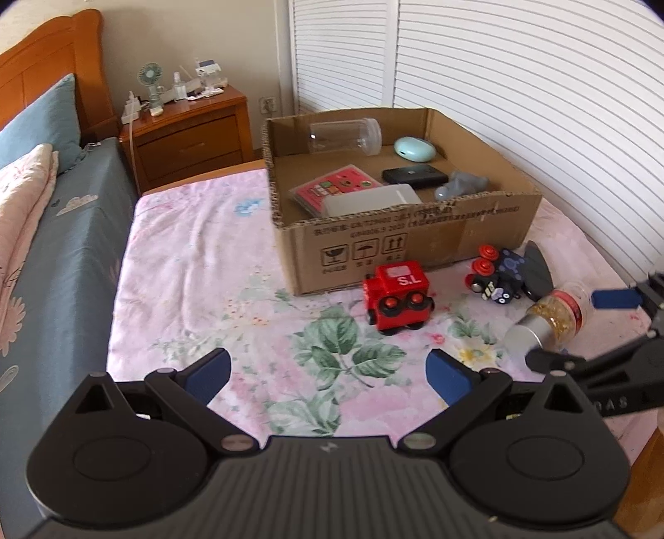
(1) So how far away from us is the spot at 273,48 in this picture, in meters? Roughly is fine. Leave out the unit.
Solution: 1.14
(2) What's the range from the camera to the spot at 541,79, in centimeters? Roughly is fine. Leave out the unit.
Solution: 36
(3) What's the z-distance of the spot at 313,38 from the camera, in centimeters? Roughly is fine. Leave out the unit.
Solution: 96
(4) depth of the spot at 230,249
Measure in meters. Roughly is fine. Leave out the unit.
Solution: 0.30
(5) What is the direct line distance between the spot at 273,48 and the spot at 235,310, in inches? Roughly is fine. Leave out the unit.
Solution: 56
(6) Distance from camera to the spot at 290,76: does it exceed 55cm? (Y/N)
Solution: Y.
